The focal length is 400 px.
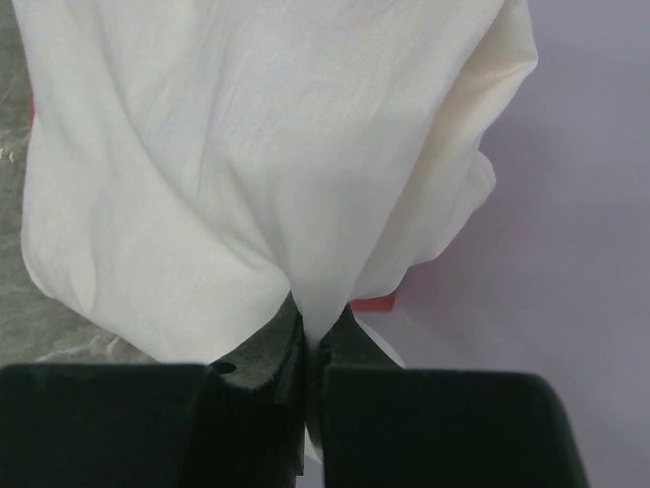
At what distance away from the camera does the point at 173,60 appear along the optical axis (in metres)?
0.180

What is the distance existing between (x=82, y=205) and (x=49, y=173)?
3.9cm

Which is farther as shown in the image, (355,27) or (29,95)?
(29,95)

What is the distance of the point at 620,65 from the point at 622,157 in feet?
0.154

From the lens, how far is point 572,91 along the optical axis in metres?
0.217

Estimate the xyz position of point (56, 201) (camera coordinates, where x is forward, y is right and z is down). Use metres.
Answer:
(0.256, -0.170, -0.027)

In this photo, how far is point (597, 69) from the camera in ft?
0.675

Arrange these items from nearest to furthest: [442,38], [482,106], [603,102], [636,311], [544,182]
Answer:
[442,38], [482,106], [636,311], [603,102], [544,182]

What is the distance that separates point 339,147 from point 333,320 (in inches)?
1.75

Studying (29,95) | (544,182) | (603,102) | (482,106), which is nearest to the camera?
(482,106)

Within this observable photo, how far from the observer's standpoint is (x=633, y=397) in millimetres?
180

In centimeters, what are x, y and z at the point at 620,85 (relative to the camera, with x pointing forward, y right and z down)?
(19.5, 14.8, -7.9)

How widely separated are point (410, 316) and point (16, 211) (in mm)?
338

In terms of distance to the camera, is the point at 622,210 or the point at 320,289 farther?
the point at 622,210

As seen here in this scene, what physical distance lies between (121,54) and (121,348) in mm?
282

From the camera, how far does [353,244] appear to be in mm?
106

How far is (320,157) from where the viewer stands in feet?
0.344

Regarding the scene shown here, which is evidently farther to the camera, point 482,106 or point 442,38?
point 482,106

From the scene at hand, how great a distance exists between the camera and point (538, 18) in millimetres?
241

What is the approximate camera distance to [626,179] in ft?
0.621

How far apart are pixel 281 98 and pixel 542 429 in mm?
107

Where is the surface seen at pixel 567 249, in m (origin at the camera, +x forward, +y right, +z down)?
(0.213, 0.132, 0.003)

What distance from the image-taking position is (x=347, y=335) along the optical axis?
3.70 inches
